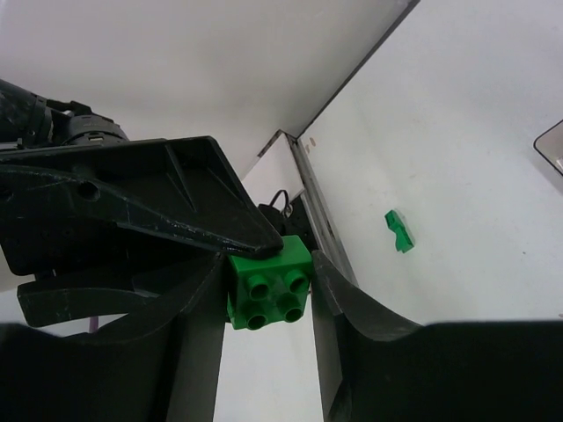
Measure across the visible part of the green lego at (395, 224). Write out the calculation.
Physical span ≈ 6.6 cm
Edge pixels: (390, 210), (406, 251)
Apparent span = √((406 − 390)² + (251 − 210)²) = 44 px
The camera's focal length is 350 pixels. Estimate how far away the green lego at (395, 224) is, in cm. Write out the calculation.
Depth = focal length × physical span ÷ apparent span = 350 × 6.6 ÷ 44 = 52.5 cm
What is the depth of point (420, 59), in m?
0.566
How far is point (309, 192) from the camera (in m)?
0.698
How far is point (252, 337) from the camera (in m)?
0.713
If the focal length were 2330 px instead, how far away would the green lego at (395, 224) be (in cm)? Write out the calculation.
Depth = focal length × physical span ÷ apparent span = 2330 × 6.6 ÷ 44 = 349.5 cm
